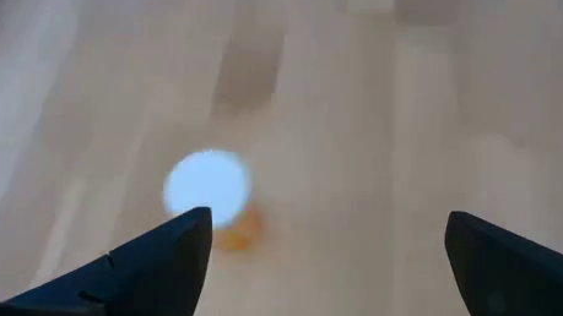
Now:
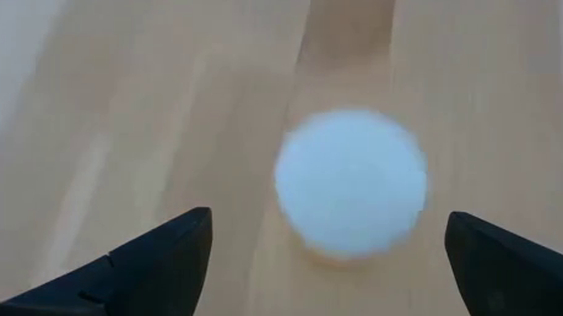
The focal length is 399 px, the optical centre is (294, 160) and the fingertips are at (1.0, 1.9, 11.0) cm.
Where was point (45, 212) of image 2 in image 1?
[38, 239]
